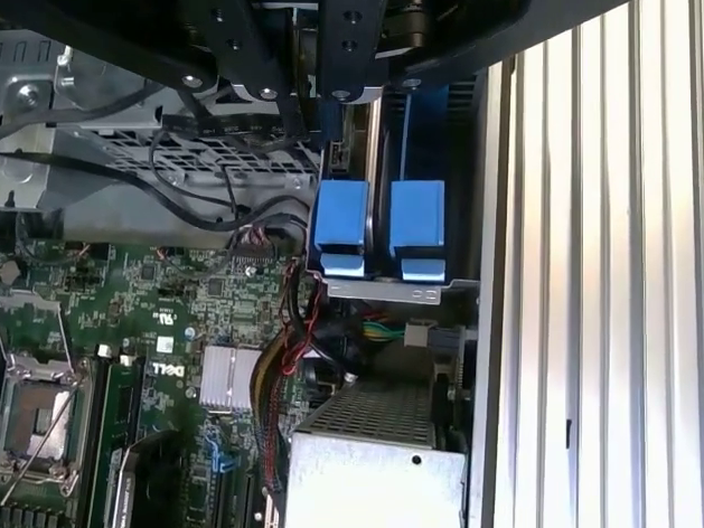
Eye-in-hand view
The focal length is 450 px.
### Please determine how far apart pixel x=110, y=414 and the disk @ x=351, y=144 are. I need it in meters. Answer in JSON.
{"answer_m": 0.259}

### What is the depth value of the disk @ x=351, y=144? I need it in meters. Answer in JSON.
{"answer_m": 0.184}

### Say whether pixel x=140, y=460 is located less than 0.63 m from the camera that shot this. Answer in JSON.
{"answer": true}

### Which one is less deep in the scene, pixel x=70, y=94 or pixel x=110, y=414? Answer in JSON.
{"answer": "pixel x=70, y=94"}

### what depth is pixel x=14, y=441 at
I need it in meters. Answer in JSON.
{"answer_m": 0.342}

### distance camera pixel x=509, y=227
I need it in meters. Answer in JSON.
{"answer_m": 0.318}

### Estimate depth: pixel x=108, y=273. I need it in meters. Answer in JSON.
{"answer_m": 0.350}

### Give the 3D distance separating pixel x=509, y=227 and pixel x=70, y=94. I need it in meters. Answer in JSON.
{"answer_m": 0.277}

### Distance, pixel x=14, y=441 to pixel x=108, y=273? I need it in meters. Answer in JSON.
{"answer_m": 0.147}

